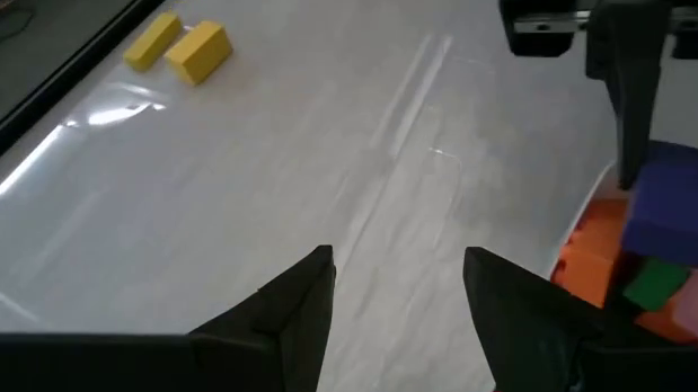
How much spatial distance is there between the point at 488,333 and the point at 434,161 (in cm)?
22.8

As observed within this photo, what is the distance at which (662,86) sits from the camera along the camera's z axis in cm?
30.3

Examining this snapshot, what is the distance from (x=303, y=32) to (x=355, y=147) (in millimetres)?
169

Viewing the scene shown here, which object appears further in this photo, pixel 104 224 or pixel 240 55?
pixel 240 55

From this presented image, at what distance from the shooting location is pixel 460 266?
0.849 ft

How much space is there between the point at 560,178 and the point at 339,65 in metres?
0.228

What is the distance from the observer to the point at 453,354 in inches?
9.17

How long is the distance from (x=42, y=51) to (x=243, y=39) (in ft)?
7.151

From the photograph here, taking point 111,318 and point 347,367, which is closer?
point 347,367

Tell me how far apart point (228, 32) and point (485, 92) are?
11.56 inches

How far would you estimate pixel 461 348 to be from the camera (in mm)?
234

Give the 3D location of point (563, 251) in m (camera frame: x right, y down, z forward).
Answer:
(0.108, 0.028, 0.181)

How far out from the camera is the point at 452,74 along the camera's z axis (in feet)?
1.123

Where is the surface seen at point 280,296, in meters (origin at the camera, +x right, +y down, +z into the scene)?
(-0.014, 0.020, 0.072)

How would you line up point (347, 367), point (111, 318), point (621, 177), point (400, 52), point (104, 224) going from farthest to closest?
1. point (400, 52)
2. point (104, 224)
3. point (111, 318)
4. point (347, 367)
5. point (621, 177)

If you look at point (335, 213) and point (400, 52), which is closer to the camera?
point (335, 213)

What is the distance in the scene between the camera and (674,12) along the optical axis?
0.546ft

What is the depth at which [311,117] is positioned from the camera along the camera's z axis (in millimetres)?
343

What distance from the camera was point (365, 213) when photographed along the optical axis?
28.9 cm

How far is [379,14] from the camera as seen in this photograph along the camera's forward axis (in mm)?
398

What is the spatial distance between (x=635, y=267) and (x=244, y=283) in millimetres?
244

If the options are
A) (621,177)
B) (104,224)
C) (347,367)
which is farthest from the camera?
(104,224)

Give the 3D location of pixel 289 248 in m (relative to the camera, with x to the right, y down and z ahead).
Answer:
(-0.046, 0.041, 0.285)
